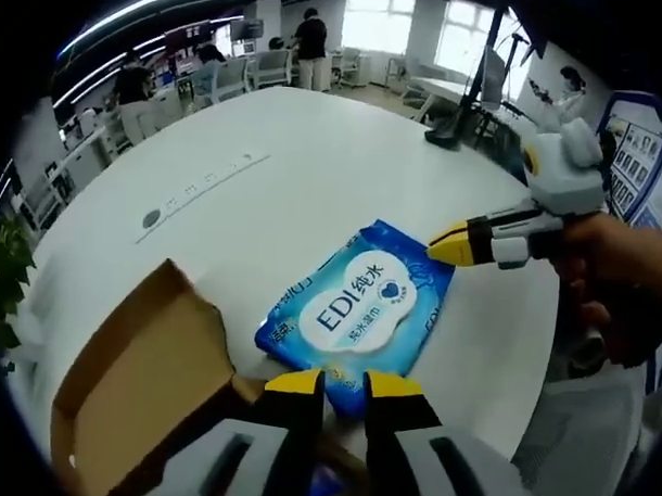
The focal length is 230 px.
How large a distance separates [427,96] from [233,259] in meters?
2.162

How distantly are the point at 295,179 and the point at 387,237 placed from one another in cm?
19.5

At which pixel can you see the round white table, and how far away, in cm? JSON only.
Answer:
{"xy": [313, 156], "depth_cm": 39.8}

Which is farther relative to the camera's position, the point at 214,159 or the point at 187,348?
the point at 214,159

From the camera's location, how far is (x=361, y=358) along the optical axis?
154 millimetres

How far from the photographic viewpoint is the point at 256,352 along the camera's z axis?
189 millimetres

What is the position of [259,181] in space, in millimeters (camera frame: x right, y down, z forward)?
(-115, -108, 347)

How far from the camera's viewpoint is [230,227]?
28.4cm

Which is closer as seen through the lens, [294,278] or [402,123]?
[294,278]

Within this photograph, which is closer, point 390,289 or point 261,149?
point 390,289

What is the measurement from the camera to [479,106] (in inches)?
20.94

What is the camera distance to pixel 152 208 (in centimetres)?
31.3

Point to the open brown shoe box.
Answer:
(139, 384)

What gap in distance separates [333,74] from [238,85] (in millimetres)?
2089

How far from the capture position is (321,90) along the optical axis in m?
2.881

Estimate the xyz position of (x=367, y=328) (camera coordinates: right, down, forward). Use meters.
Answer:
(0.028, 0.062, 0.166)

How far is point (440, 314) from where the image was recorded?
21.9 cm

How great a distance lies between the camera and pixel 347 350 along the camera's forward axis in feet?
0.515

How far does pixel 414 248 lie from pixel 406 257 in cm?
1.5
